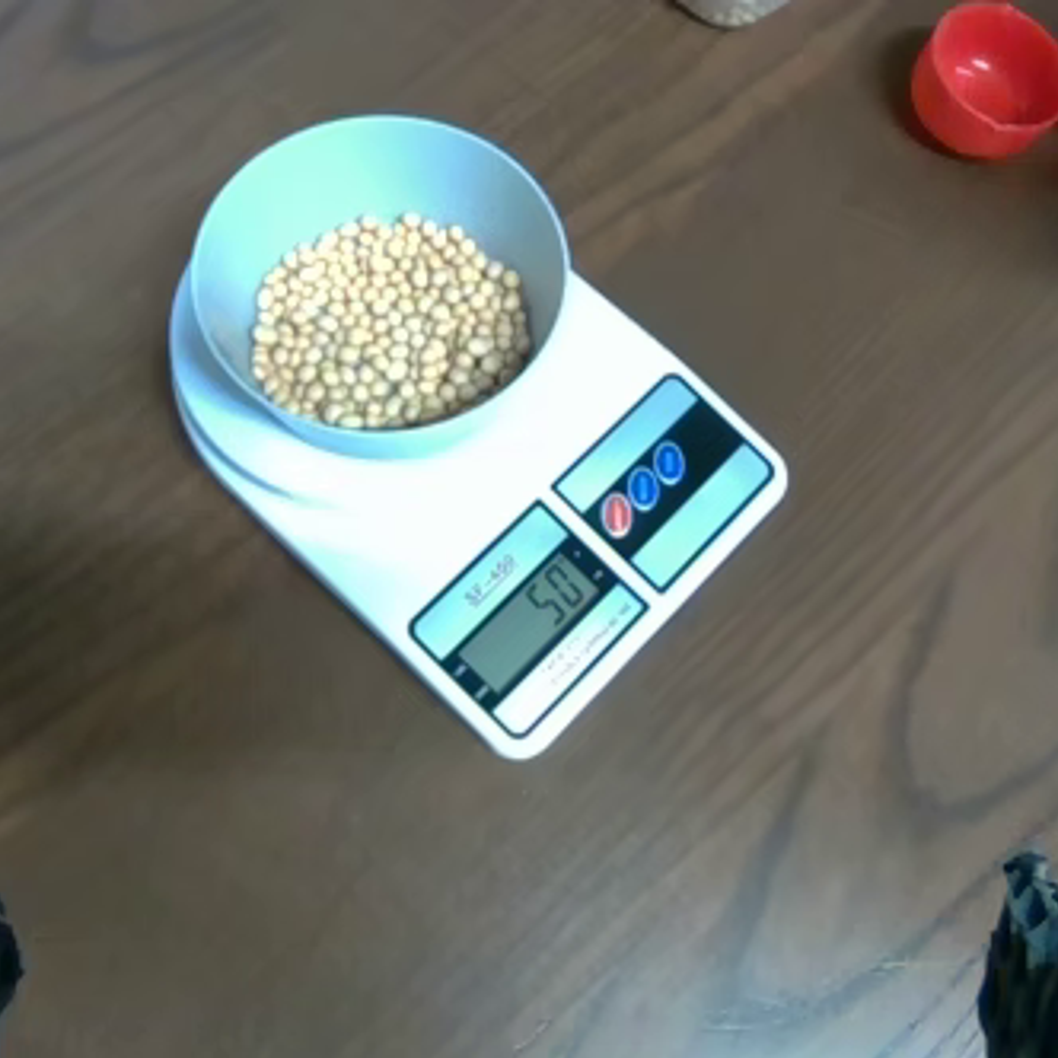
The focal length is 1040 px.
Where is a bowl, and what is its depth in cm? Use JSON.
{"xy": [374, 164], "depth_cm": 35.6}
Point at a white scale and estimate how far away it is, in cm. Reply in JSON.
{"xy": [514, 552], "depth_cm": 36.5}
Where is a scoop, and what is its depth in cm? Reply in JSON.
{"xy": [995, 90], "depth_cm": 45.2}
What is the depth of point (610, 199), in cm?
44.2
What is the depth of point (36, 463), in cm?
39.0
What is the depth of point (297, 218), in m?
0.361
